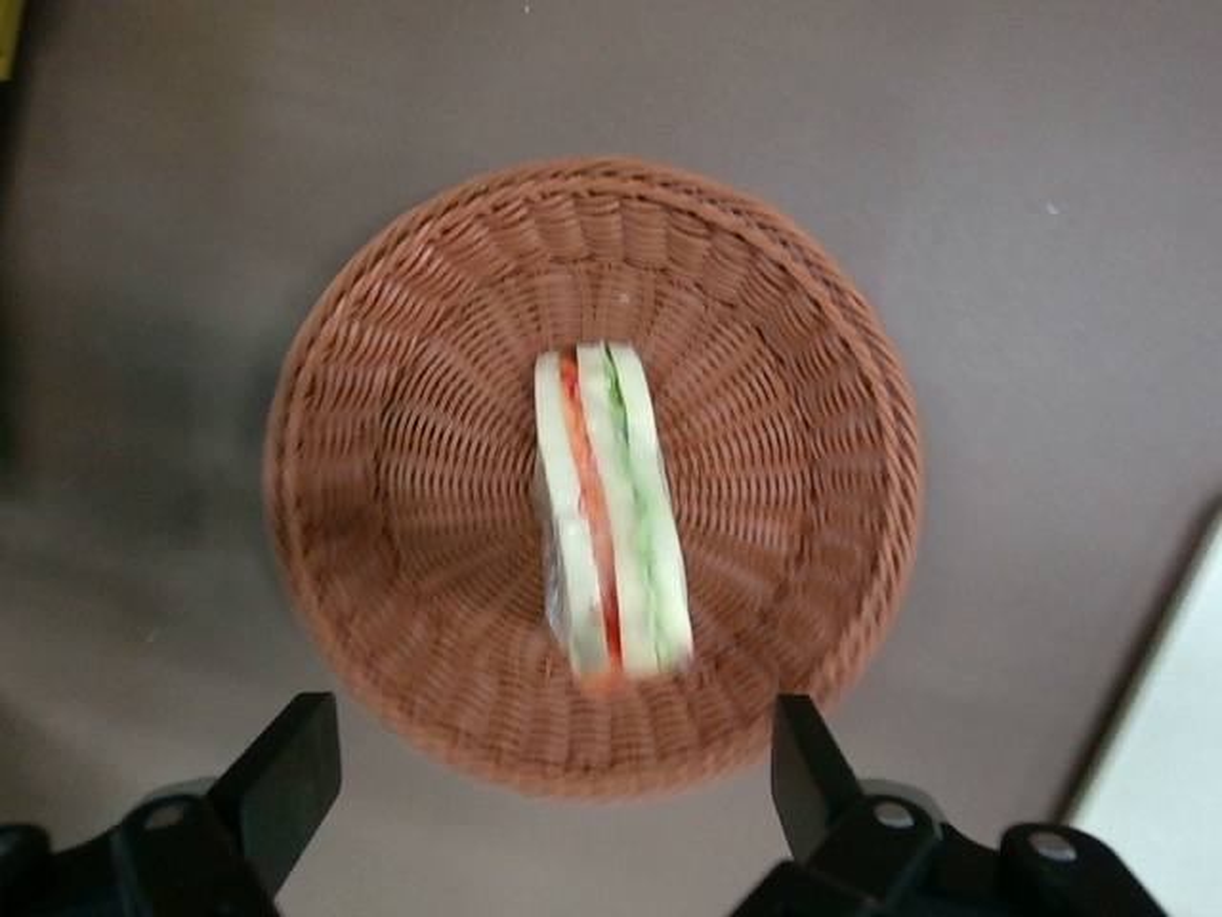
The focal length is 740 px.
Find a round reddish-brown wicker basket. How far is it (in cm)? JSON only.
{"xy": [400, 497], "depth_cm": 37.5}
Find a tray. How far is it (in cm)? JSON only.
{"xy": [1169, 765], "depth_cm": 40.0}
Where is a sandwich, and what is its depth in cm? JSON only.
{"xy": [606, 512], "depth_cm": 29.2}
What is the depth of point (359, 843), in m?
0.420
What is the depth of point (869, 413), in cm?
32.5
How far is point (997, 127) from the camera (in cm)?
34.8
